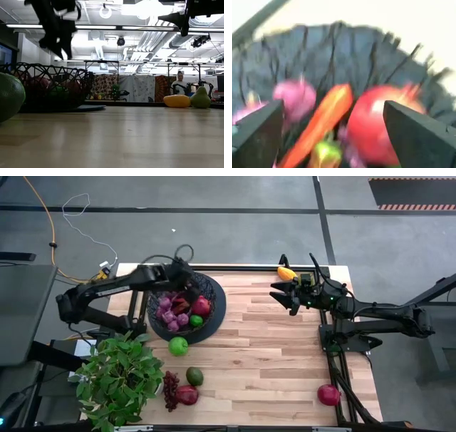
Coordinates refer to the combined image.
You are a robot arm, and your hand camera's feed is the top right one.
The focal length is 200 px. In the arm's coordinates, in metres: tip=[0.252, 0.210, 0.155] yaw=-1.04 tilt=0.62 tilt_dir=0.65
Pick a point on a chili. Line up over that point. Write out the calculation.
Chili: at (319, 122)
Spot straight below the gripper: (337, 118)
Error right in the image ~ -0.019 m
Error up in the image ~ -0.005 m
Image right, in the arm's axes = (cos(yaw), sin(yaw)) = (cos(-1.04), sin(-1.04)) = (0.506, -0.862)
Image up, in the arm's axes = (-sin(yaw), cos(yaw)) = (0.862, 0.506)
Move = error right * image right + error up * image up = -0.019 * (0.506, -0.862) + (-0.005) * (0.862, 0.506) = (-0.014, 0.014) m
Goal = tip + move = (0.252, 0.210) + (-0.014, 0.014) = (0.238, 0.224) m
Distance to move = sqrt((-0.014)**2 + 0.014**2) = 0.01980 m
Lined up before the move (within 0.02 m)? 0.01980 < 0.02, so yes
